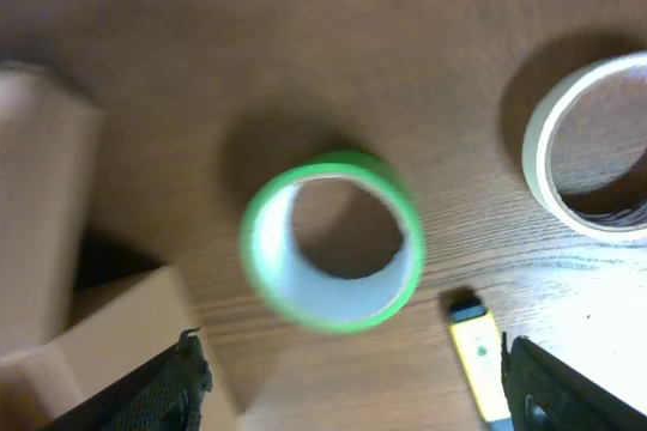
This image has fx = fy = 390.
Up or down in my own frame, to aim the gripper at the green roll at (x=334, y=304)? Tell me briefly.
It's down in the gripper's frame.
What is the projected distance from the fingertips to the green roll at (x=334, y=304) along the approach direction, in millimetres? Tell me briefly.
About 110 mm, forward only.
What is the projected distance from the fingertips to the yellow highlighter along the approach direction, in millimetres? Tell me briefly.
About 114 mm, forward only.
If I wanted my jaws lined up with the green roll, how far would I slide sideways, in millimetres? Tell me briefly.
Just about 13 mm left.
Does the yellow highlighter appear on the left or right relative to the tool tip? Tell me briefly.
Pretty sure it's right.
